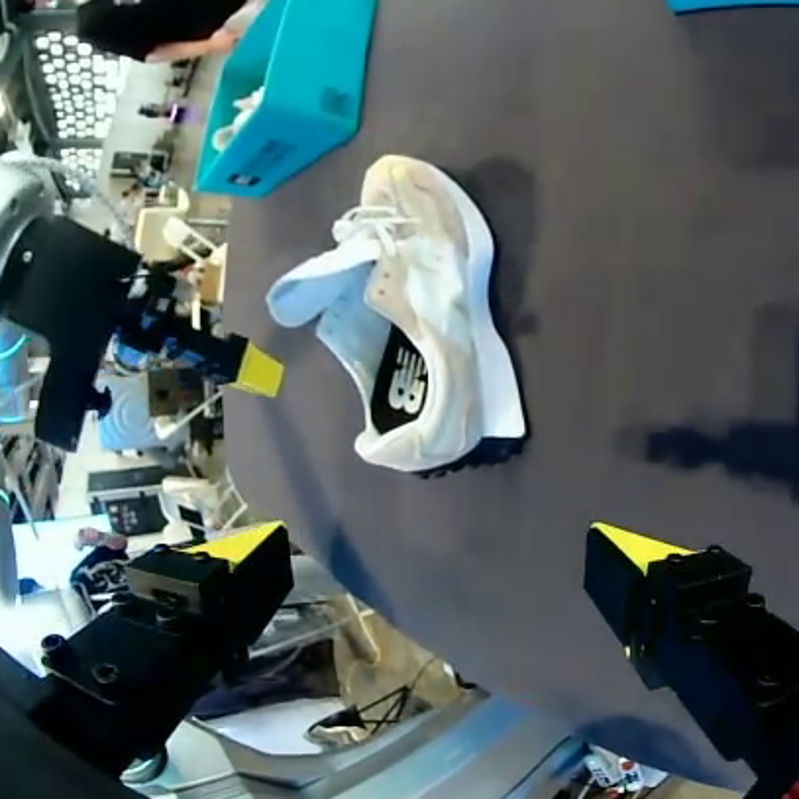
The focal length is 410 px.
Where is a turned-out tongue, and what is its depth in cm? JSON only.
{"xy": [311, 281], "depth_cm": 26.7}
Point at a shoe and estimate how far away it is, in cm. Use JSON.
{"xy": [423, 319], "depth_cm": 26.9}
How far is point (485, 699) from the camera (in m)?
0.612
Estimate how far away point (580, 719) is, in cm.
27.8
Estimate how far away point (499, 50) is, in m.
0.301
